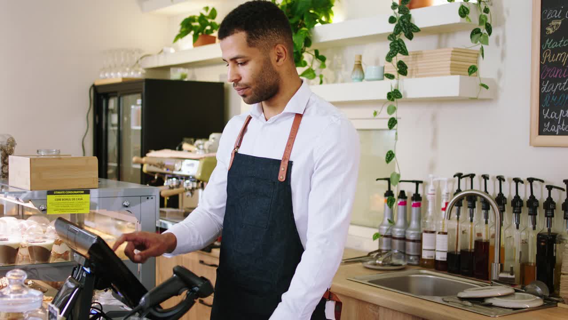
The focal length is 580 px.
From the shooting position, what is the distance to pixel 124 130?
5.02 meters

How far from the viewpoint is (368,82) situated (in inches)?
120

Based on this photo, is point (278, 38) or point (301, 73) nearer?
point (278, 38)

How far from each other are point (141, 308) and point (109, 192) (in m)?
0.82

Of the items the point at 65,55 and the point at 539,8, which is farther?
the point at 65,55

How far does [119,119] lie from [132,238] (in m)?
3.53

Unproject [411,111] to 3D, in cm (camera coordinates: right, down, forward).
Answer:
(68, -26, 312)

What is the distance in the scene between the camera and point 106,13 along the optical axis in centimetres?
537

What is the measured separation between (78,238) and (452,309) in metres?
1.40

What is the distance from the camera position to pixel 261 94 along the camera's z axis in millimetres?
1796

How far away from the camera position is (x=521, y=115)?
8.79ft

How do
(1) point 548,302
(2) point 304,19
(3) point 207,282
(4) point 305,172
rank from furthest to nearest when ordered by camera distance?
1. (2) point 304,19
2. (1) point 548,302
3. (4) point 305,172
4. (3) point 207,282

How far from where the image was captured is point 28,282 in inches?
76.1

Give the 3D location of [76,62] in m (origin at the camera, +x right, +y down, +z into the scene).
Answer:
(-1.87, -0.88, 5.25)

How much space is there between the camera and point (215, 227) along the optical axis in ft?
6.66

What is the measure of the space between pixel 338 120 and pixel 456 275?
132 cm

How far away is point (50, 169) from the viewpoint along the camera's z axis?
6.36 ft

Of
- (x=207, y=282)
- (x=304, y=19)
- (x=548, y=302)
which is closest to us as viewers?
(x=207, y=282)

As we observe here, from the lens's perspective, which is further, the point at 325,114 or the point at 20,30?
the point at 20,30

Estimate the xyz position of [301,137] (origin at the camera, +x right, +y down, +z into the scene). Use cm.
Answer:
(6, -7, 178)

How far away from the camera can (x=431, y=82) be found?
2732 millimetres

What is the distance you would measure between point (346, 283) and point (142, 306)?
4.67 ft

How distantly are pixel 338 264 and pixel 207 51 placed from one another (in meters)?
3.05
